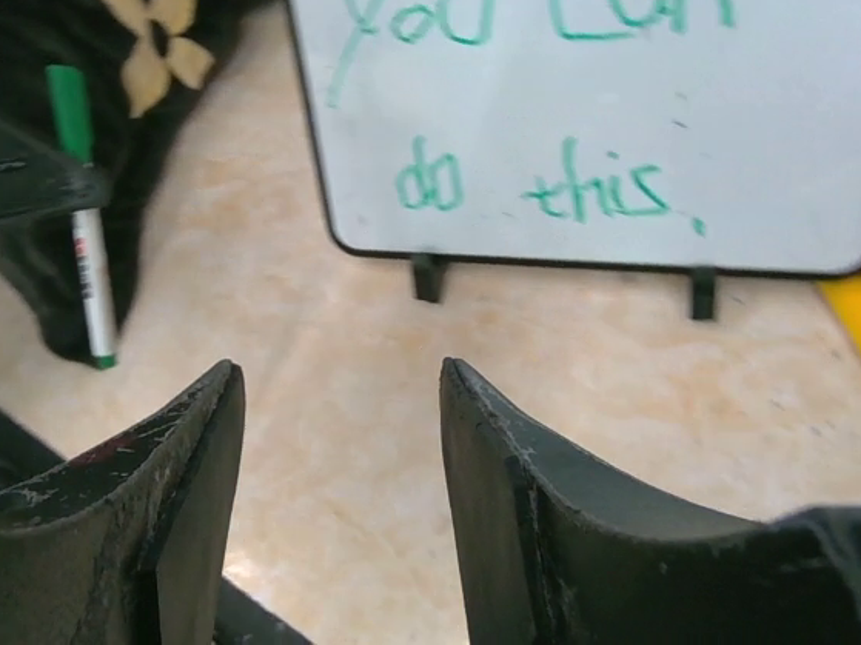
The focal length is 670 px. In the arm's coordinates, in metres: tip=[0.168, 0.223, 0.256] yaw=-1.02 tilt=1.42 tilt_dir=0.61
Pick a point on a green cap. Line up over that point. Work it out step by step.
Green cap: pixel (68, 86)
Going straight down, the gripper lands at: (499, 551)
Error right in the image: about -0.129 m
Error up in the image: about 0.152 m
Image right, in the arm's axes = (cos(yaw), sin(yaw)) = (cos(-1.02), sin(-1.02)) = (0.523, -0.852)
Image up, in the arm's axes = (-sin(yaw), cos(yaw)) = (0.852, 0.523)
Move = error right * image right + error up * image up = -0.129 * (0.523, -0.852) + 0.152 * (0.852, 0.523) = (0.062, 0.189) m
Goal = tip + move = (0.168, 0.223) + (0.062, 0.189) = (0.230, 0.412) m
Length of the move = sqrt(0.062^2 + 0.189^2) = 0.199 m
Already lined up (within 0.02 m)? 0.199 >= 0.02, so no
